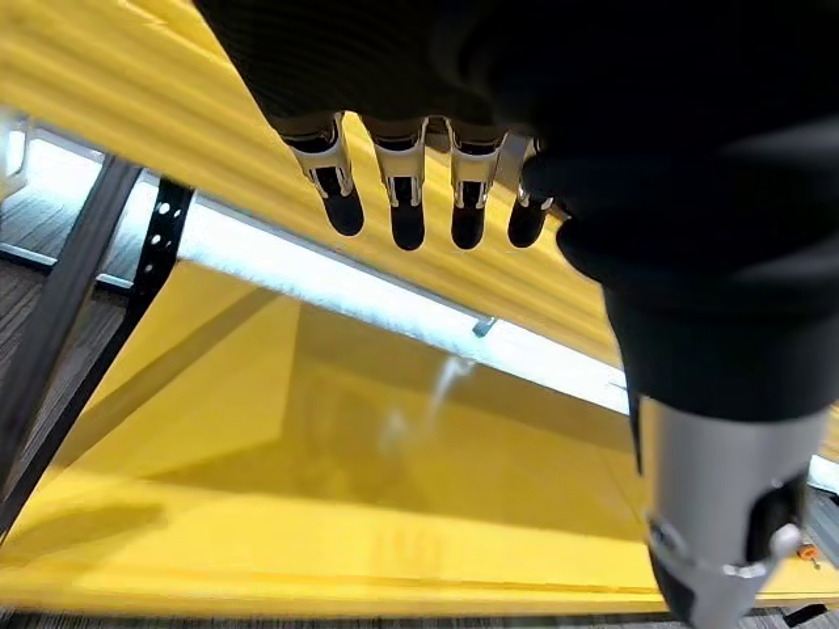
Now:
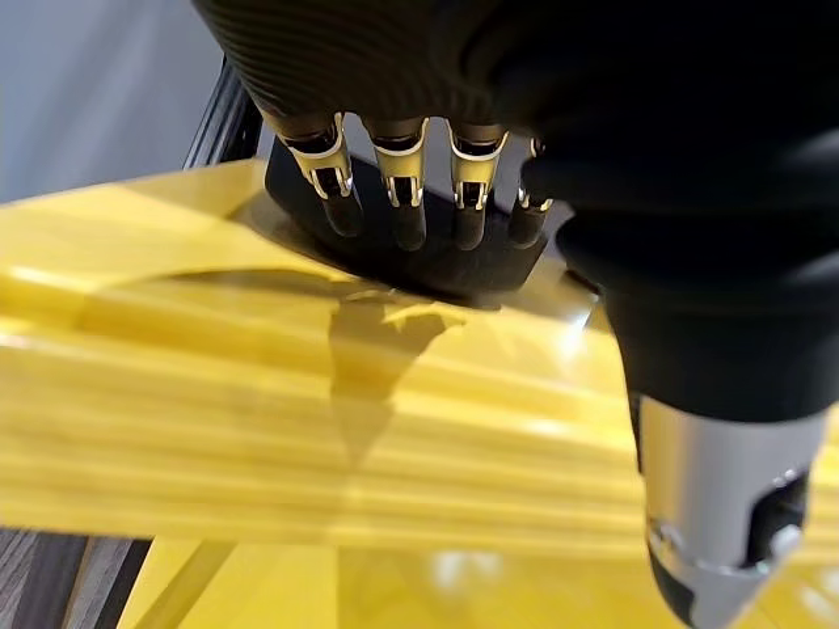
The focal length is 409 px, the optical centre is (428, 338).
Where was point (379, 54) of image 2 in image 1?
on the gripper
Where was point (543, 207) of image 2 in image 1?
on the gripper
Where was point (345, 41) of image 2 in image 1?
on the gripper
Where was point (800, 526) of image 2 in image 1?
on the gripper
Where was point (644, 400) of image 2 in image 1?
on the gripper
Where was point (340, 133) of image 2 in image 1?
on the gripper
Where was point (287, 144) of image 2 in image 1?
on the gripper
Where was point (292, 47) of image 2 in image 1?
on the gripper
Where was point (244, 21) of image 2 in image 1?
on the gripper
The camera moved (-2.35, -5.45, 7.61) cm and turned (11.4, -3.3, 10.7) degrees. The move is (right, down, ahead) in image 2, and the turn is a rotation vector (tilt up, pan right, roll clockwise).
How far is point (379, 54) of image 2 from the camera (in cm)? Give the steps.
Same point in image 1: it moves with the camera, so can't triangulate
Estimated depth ≈ 6.7 cm
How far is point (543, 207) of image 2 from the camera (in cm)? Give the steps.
Same point in image 1: it moves with the camera, so can't triangulate
Estimated depth ≈ 15.4 cm
